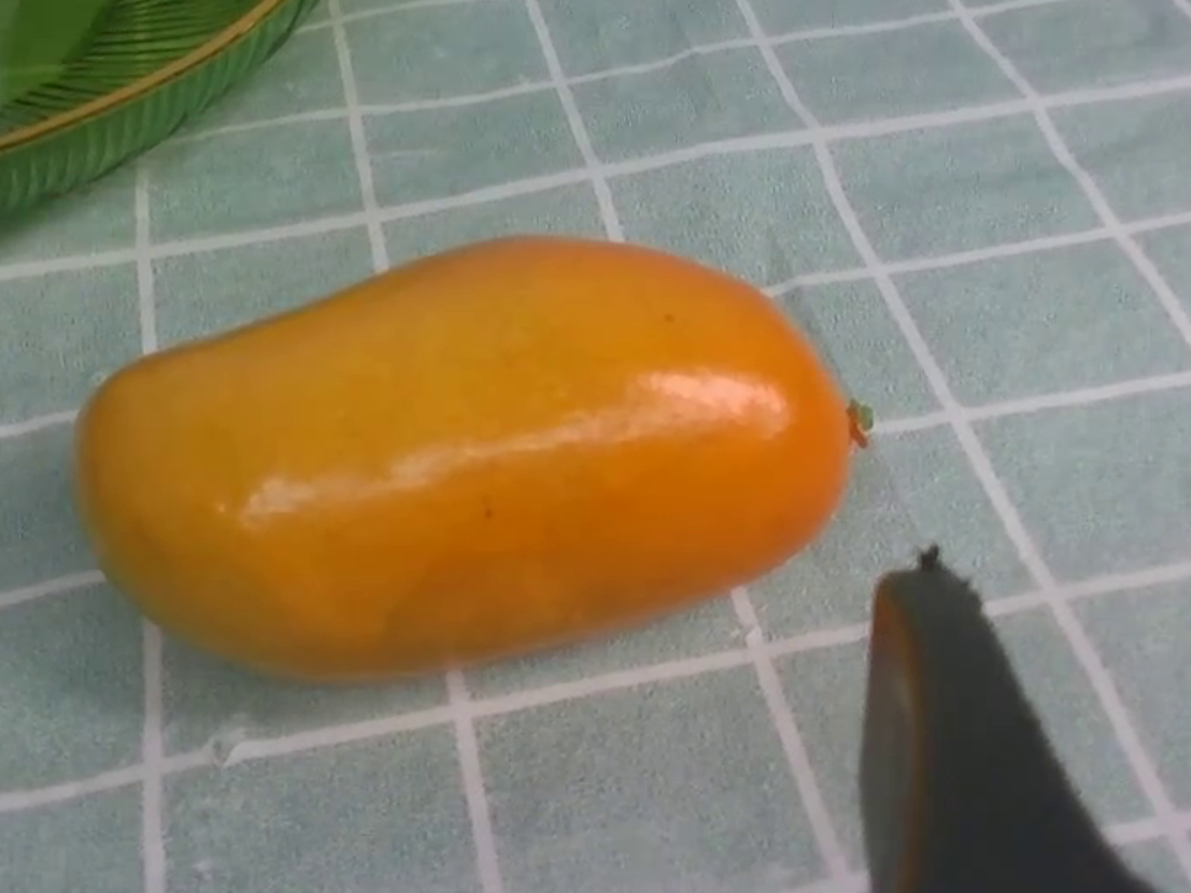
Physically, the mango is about 11 centimeters in length.
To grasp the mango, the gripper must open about 6 centimeters.
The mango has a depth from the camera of 23 centimeters.
